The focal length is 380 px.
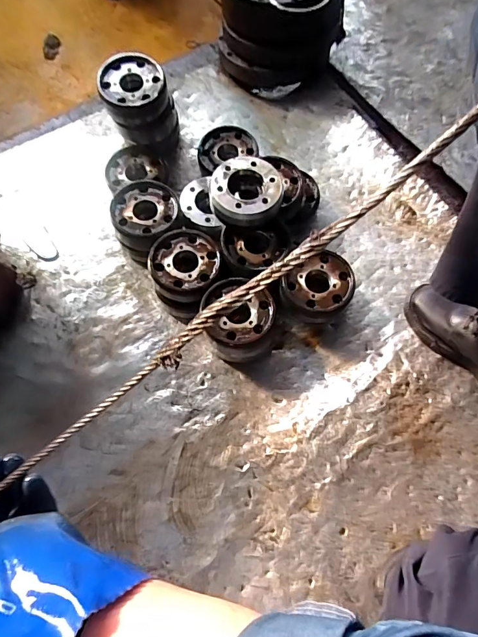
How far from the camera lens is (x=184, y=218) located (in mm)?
745

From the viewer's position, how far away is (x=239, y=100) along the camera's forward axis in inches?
33.98

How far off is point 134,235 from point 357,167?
0.452 m

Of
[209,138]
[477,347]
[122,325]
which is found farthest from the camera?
[209,138]

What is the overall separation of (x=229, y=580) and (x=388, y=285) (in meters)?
0.564

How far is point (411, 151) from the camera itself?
0.816 meters

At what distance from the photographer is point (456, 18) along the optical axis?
904mm

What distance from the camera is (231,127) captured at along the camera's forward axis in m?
0.806

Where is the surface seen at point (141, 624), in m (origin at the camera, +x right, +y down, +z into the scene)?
(-0.066, 0.211, 0.234)

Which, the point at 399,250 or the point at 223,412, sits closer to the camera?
the point at 223,412

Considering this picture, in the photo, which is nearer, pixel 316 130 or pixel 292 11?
pixel 292 11

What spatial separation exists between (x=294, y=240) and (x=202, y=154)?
0.793 feet

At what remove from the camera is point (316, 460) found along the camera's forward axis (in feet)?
1.899

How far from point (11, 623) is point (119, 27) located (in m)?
1.129

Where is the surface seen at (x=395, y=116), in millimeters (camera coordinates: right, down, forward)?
(318, -392, 836)

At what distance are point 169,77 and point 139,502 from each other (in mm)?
830

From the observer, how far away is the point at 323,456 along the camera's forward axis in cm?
58.2

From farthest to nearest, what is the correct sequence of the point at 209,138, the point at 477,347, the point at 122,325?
the point at 209,138
the point at 122,325
the point at 477,347

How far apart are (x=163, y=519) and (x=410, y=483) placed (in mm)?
387

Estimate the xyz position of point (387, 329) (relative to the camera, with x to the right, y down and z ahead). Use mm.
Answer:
(266, 29, 682)

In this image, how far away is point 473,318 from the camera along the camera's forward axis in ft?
1.944

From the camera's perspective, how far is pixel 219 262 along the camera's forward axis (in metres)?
0.655
